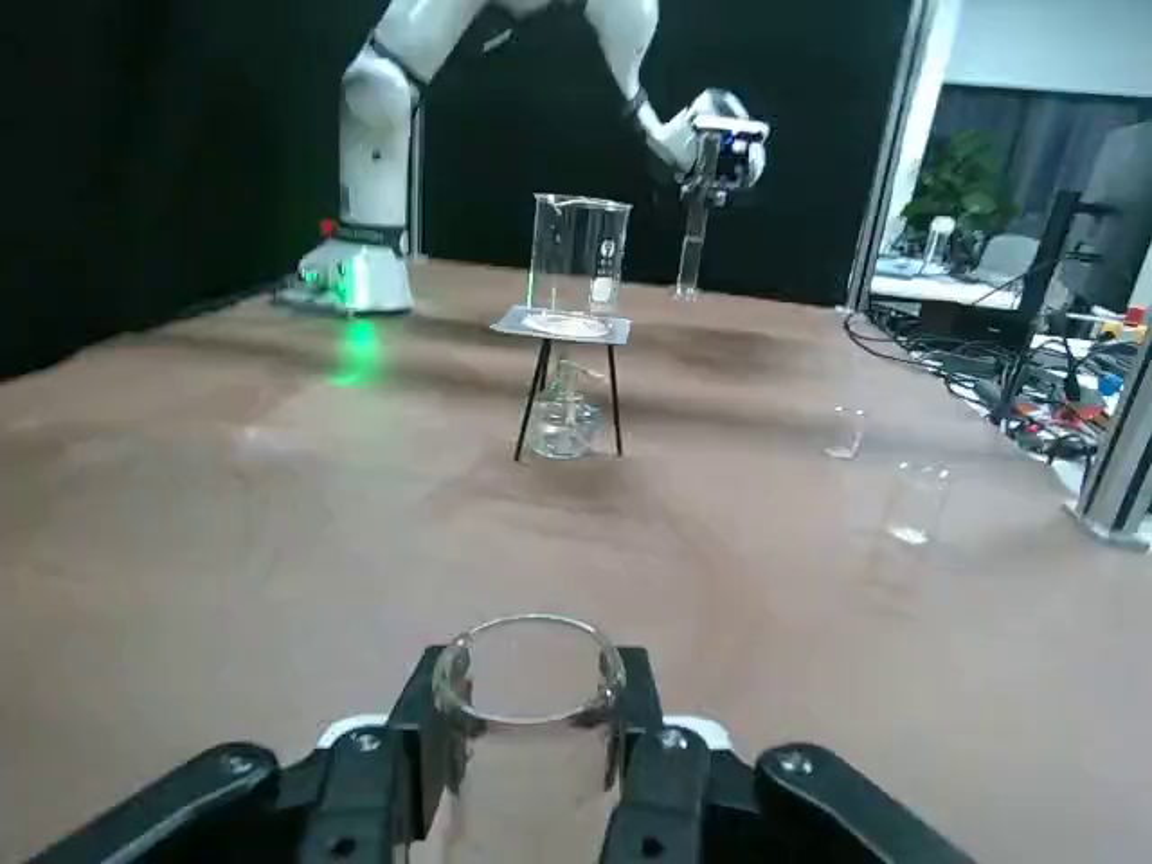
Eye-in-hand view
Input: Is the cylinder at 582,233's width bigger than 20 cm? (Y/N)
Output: N.
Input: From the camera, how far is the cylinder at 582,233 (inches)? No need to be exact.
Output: 24 in.
